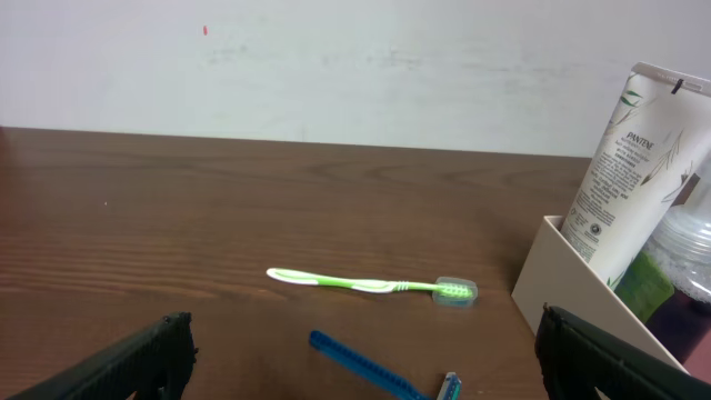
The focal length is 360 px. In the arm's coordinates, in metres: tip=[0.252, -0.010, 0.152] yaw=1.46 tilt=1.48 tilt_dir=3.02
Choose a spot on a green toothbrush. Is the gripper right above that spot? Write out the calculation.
Green toothbrush: pixel (456, 292)
Spot straight below the gripper: below the picture
Error right in the picture ≈ 0.099 m
Error up in the picture ≈ 0.164 m
Picture right, in the arm's axes = (cos(yaw), sin(yaw)) = (cos(1.46), sin(1.46)) = (0.111, 0.994)
Picture up, in the arm's axes = (-sin(yaw), cos(yaw)) = (-0.994, 0.111)
Move = error right × picture right + error up × picture up = 0.099 × (0.111, 0.994) + 0.164 × (-0.994, 0.111) = (-0.152, 0.117) m
Target = tip + move = (0.252, -0.010) + (-0.152, 0.117) = (0.100, 0.107) m
Distance to move = √((-0.152)² + 0.117²) = 0.192 m
Lined up (within 0.02 m)? 0.192 ≥ 0.02, so no
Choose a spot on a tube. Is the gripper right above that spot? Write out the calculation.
Tube: pixel (656, 143)
Spot straight below the gripper: below the picture
Error right in the picture ≈ 0.178 m
Error up in the picture ≈ 0.137 m
Picture right, in the arm's axes = (cos(yaw), sin(yaw)) = (cos(1.46), sin(1.46)) = (0.111, 0.994)
Picture up, in the arm's axes = (-sin(yaw), cos(yaw)) = (-0.994, 0.111)
Move = error right × picture right + error up × picture up = 0.178 × (0.111, 0.994) + 0.137 × (-0.994, 0.111) = (-0.116, 0.192) m
Target = tip + move = (0.252, -0.010) + (-0.116, 0.192) = (0.136, 0.182) m
Distance to move = √((-0.116)² + 0.192²) = 0.224 m
Lined up (within 0.02 m)? 0.224 ≥ 0.02, so no
